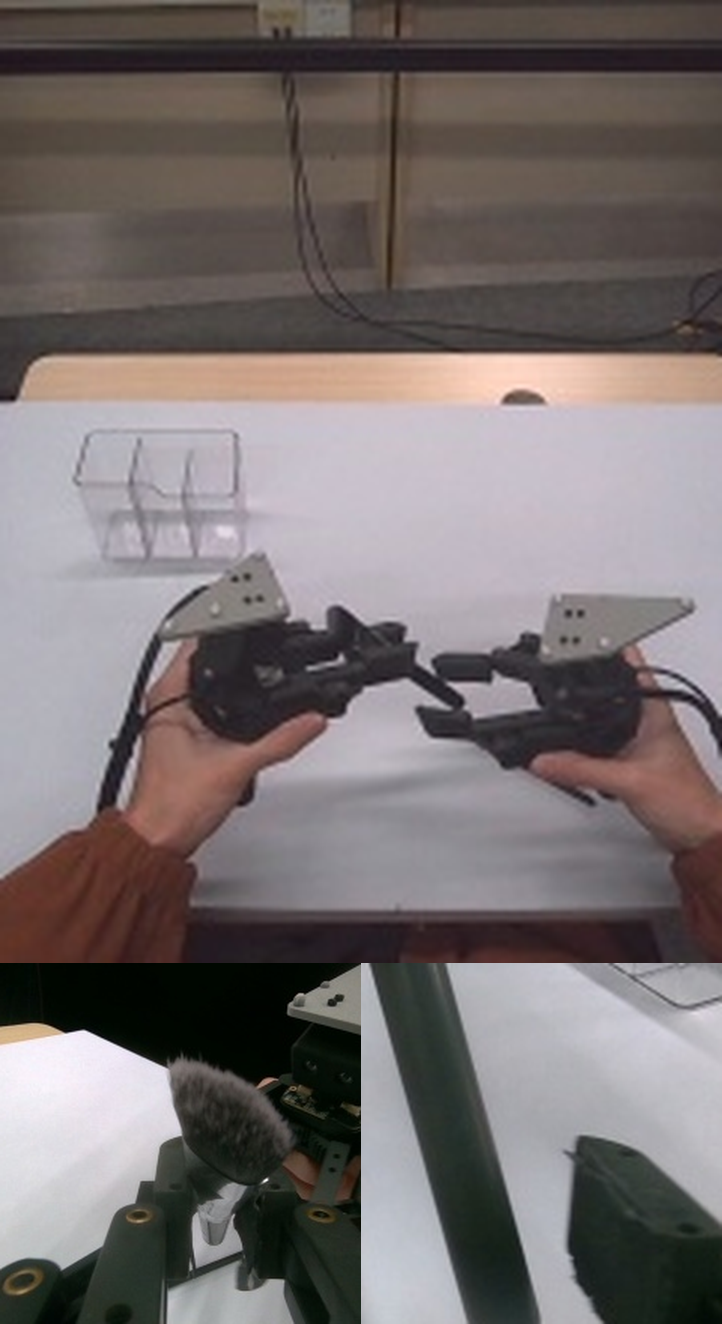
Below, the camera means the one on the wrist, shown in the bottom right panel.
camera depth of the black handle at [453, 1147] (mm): 91
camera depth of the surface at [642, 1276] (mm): 79
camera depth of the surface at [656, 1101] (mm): 271
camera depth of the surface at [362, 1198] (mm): 221
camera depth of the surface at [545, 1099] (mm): 271
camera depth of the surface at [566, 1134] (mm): 253
